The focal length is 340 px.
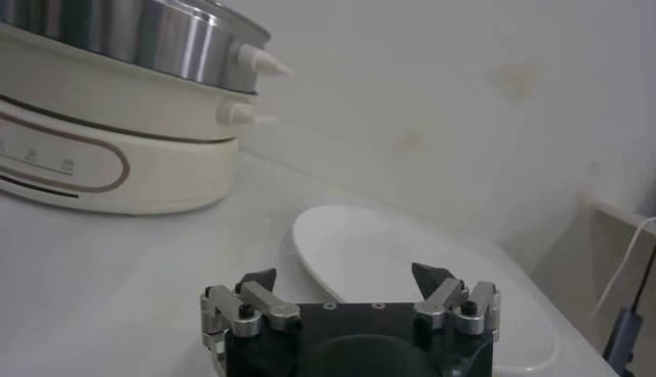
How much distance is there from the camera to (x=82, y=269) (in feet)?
0.859

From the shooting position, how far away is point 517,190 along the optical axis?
0.697m

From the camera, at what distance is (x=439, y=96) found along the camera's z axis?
0.671m

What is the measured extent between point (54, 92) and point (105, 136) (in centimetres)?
4.8

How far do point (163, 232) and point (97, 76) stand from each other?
15.4 centimetres

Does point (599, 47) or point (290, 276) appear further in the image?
point (599, 47)

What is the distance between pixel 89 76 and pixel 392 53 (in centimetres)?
53.3

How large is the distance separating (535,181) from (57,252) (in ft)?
2.525

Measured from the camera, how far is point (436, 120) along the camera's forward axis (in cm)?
68.3

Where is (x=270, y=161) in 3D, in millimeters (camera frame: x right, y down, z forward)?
(-130, -71, 724)

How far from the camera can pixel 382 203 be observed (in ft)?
2.329

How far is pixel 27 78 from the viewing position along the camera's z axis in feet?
0.892

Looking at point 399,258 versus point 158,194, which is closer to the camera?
point 158,194

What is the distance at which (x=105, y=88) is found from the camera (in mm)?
282

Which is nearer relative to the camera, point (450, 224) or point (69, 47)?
point (69, 47)

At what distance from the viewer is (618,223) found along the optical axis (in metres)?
0.602

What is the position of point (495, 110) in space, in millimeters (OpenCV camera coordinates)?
(327, -167, 665)

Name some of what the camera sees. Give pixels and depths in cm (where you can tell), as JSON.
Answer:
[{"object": "empty white plate", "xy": [410, 256]}, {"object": "steamer wall", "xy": [134, 32], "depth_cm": 27.6}]
